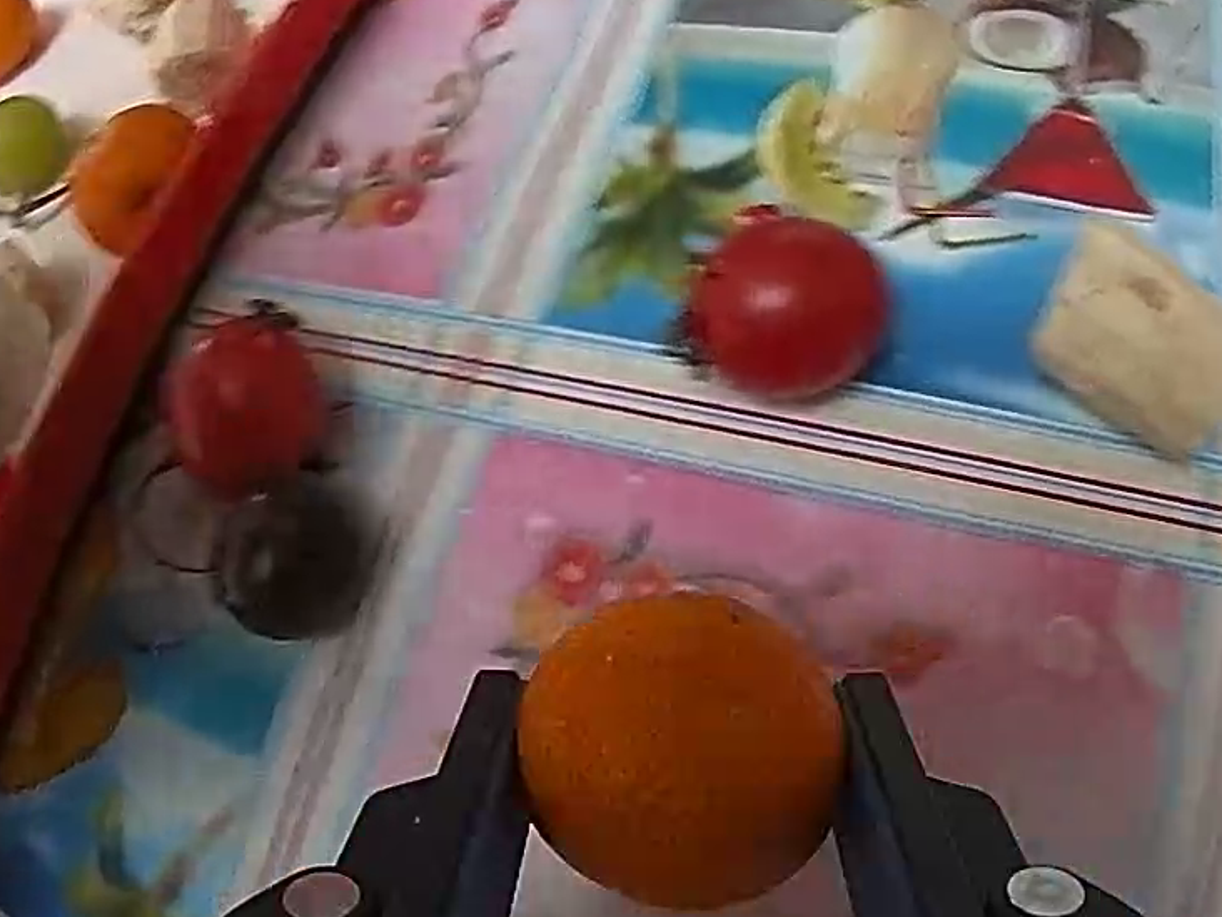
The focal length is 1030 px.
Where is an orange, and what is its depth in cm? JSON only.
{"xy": [678, 730], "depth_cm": 9.9}
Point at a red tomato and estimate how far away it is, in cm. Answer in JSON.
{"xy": [242, 398], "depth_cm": 17.0}
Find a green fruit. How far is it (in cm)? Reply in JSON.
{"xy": [20, 149], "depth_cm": 22.4}
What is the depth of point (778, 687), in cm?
10.4
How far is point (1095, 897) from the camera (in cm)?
7.5
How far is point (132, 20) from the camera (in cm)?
23.9
